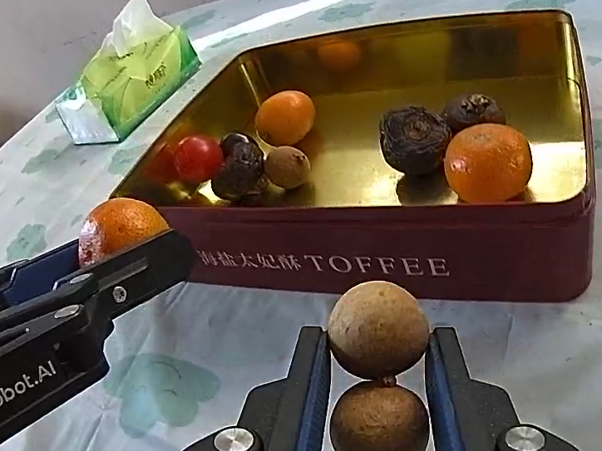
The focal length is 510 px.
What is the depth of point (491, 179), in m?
0.223
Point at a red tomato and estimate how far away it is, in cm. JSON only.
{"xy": [195, 155], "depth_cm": 28.8}
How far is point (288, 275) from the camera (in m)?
0.224
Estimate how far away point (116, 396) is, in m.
0.210
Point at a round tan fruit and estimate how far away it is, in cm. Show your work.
Location: (376, 324)
Endpoints: (355, 286), (397, 374)
Apparent size = sqrt((397 - 355)^2 + (374 - 286)^2) = 98 px
Actual size ≈ 2.2 cm
Depth = focal length * actual size / apparent size = 510 * 2.2 / 98 = 11.4 cm
